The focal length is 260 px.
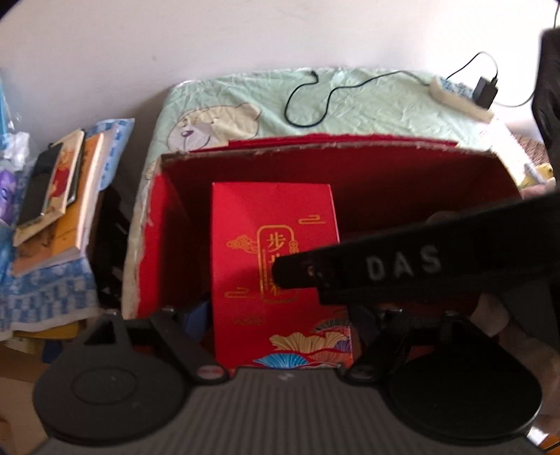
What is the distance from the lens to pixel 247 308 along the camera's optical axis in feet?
0.41

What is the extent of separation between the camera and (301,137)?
167 millimetres

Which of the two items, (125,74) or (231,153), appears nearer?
(231,153)

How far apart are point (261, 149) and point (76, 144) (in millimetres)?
403

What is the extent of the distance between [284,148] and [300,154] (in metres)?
0.01

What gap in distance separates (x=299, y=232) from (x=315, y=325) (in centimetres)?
5.2

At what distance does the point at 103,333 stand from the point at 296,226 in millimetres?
112

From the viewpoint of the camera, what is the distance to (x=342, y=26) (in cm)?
40.2

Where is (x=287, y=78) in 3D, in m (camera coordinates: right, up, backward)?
(0.000, 0.298, -0.448)

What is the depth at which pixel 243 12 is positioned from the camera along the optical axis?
350mm

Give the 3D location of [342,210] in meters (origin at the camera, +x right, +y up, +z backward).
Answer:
(0.049, 0.019, -0.229)

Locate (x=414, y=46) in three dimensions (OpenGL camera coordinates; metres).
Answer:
(0.297, 0.436, -0.441)

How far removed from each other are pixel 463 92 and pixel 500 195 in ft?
1.40

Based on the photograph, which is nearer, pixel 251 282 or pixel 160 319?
pixel 160 319

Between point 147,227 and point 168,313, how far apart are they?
6.1 centimetres

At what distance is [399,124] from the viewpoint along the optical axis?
387 mm

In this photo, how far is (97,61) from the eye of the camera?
1.093 ft

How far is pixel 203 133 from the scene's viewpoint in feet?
1.17

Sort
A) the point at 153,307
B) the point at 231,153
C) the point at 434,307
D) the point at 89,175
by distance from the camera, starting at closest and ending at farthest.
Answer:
the point at 153,307, the point at 231,153, the point at 434,307, the point at 89,175

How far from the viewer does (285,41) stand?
419 mm

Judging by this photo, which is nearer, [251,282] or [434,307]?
[251,282]

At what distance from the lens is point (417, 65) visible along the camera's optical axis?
0.49 meters

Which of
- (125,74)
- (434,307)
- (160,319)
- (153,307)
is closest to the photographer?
(160,319)
